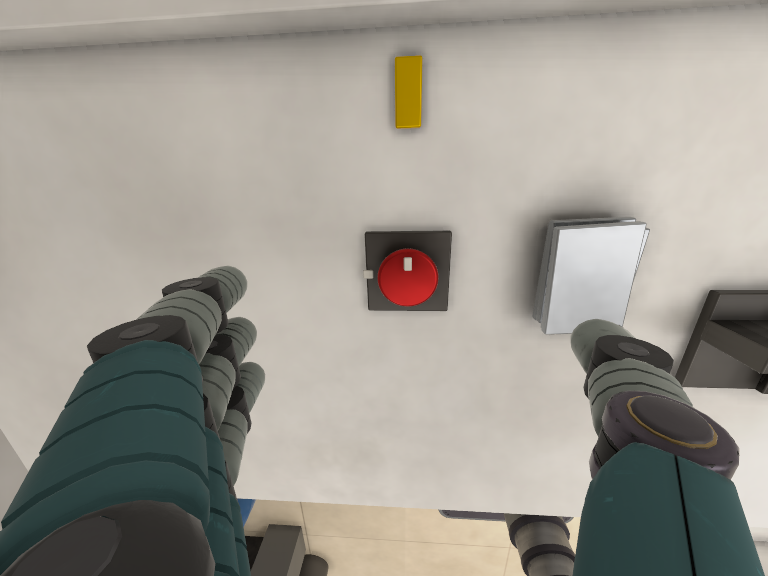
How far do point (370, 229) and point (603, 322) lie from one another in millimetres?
219

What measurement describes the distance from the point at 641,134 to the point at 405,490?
1.751 ft

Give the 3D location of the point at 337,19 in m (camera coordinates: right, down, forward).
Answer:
(-0.037, -0.215, 0.239)

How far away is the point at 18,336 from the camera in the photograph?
40.6 centimetres

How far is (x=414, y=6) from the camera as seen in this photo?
22.3 cm

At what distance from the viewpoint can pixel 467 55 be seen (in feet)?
0.848

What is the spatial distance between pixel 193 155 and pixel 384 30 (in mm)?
218

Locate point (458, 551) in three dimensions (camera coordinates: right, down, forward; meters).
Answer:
(0.440, 1.558, 1.765)

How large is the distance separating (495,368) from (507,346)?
0.034 meters

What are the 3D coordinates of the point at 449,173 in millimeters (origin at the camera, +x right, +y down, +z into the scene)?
(65, -113, 294)

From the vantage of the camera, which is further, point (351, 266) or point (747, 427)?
point (747, 427)

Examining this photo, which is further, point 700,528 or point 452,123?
point 452,123

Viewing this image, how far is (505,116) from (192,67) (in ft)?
0.958

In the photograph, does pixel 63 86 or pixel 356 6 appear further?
pixel 63 86

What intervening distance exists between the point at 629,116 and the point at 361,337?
343 millimetres

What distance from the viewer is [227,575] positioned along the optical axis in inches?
3.00

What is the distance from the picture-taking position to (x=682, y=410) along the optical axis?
0.344ft

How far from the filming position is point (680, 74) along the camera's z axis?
253mm

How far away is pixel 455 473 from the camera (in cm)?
44.4

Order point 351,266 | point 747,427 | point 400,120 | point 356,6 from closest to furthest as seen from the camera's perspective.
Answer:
point 356,6
point 400,120
point 351,266
point 747,427

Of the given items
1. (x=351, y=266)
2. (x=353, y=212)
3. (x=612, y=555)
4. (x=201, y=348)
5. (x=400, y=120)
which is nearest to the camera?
(x=612, y=555)

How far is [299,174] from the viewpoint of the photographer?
0.304m

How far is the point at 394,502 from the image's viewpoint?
477mm
